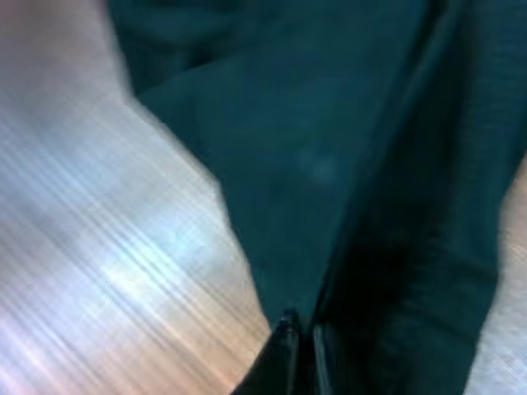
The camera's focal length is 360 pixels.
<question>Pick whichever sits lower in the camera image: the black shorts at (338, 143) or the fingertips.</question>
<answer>The fingertips</answer>
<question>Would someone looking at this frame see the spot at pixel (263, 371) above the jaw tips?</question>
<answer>No</answer>
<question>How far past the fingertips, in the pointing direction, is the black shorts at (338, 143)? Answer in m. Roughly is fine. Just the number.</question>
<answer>0.06</answer>
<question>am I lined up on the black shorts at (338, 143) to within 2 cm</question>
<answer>No</answer>
